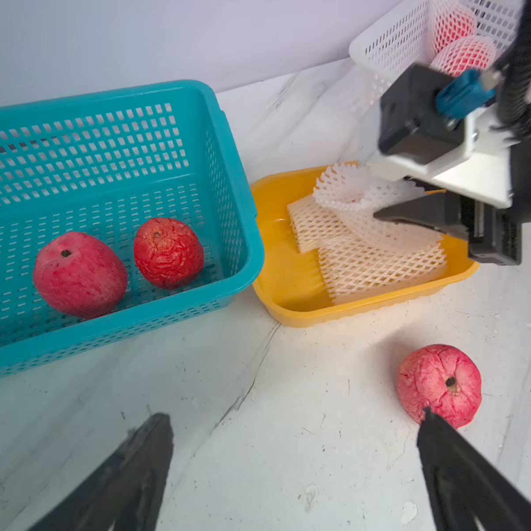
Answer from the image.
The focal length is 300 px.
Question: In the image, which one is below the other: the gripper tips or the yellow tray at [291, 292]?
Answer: the gripper tips

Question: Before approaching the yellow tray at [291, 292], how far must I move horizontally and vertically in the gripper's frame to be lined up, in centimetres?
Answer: 1.0 centimetres left, then 9.4 centimetres down

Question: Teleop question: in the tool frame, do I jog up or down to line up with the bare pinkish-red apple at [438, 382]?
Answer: down

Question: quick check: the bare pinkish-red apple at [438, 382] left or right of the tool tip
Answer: right

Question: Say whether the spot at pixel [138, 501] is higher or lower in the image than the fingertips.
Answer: lower

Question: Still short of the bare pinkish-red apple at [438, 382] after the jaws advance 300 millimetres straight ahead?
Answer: no

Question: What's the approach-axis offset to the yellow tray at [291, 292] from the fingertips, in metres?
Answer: 0.227 metres

